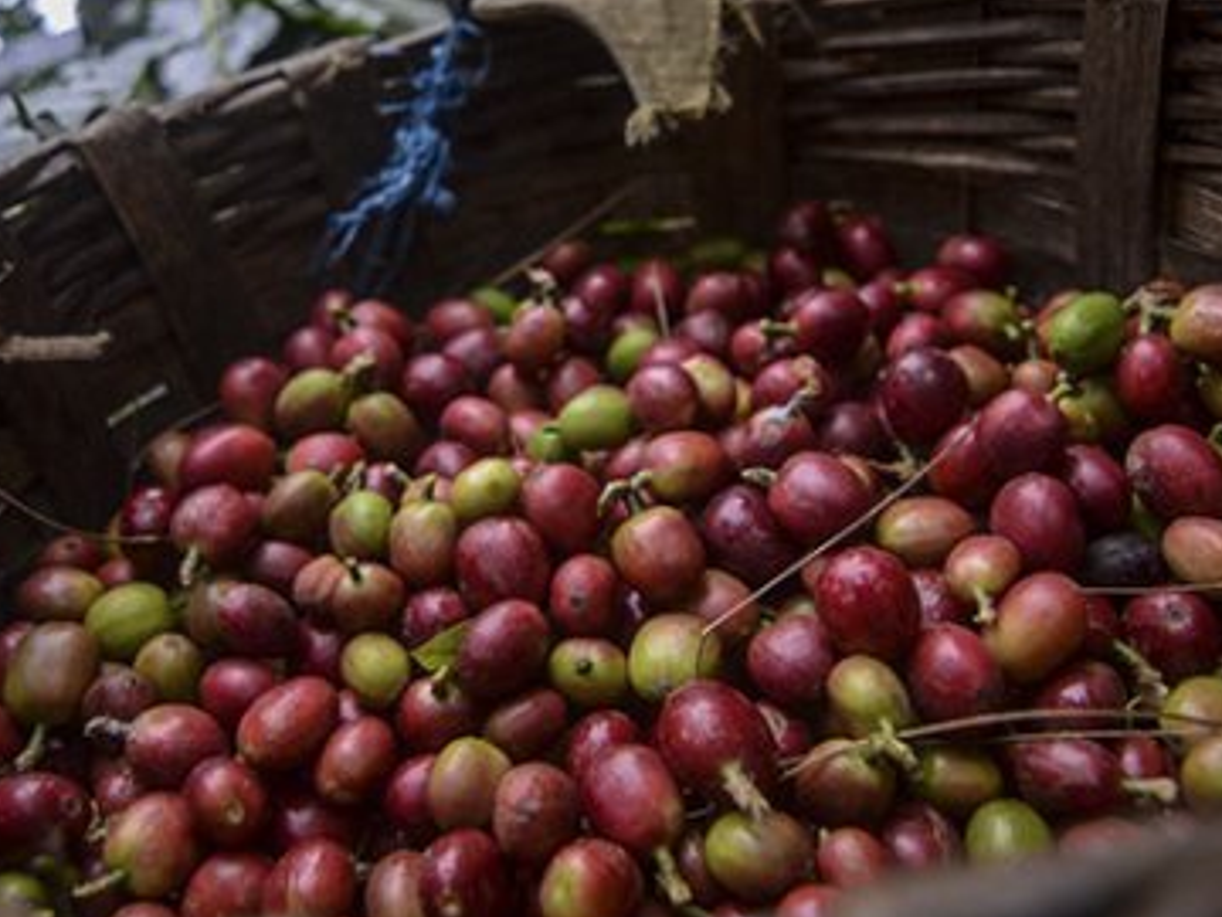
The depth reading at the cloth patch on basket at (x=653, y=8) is 328 millimeters.
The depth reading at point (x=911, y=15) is 323 millimeters.
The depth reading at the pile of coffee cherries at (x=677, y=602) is 271 millimeters.
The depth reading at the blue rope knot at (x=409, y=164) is 332 millimeters.
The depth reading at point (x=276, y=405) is 320 millimeters.
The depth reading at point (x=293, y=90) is 335 millimeters.
